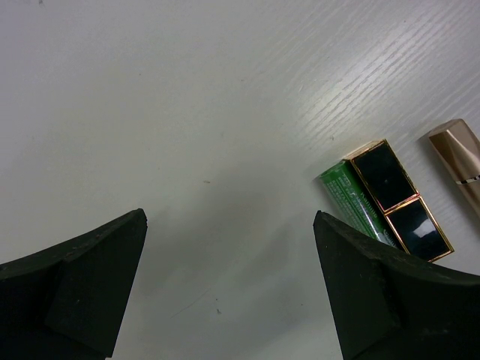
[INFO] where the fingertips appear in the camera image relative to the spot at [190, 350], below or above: above
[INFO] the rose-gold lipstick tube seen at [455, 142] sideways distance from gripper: 12.4cm right
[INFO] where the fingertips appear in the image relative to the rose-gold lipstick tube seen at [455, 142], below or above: below
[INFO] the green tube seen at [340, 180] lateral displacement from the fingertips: 6.4cm right
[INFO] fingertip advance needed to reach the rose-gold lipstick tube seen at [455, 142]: 3.6cm
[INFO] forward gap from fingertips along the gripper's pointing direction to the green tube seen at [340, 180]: 2.8cm
